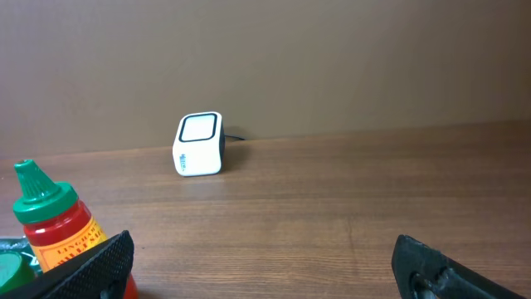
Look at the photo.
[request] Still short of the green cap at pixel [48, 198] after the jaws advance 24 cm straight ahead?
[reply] No.
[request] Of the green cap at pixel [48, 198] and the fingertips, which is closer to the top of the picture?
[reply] The green cap at pixel [48, 198].
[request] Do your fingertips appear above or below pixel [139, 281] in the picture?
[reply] Above.
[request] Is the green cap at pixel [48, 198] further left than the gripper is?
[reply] Yes.
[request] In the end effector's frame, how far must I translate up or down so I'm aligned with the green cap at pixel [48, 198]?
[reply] 4.8 cm down.
